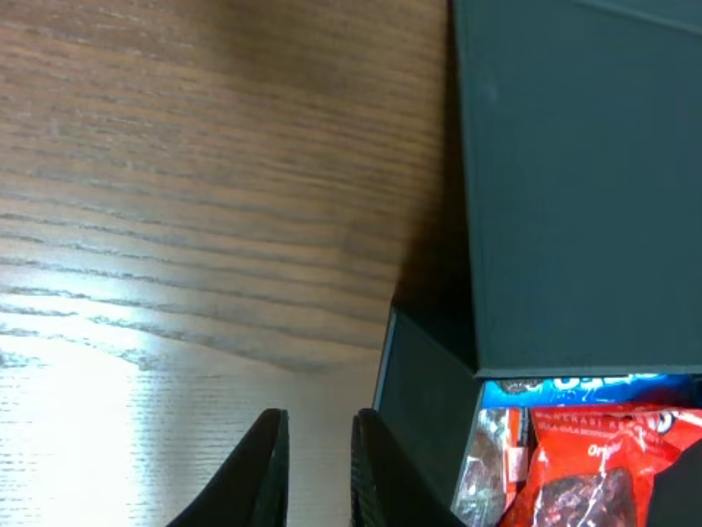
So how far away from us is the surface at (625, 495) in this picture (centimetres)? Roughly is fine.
30 centimetres
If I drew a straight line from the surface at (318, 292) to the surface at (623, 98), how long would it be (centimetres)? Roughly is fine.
18 centimetres
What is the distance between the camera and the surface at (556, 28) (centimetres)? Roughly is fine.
23 centimetres
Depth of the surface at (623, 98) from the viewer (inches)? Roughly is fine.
9 inches
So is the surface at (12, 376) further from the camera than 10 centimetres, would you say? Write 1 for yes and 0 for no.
1
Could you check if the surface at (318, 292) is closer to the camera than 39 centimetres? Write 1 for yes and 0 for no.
1
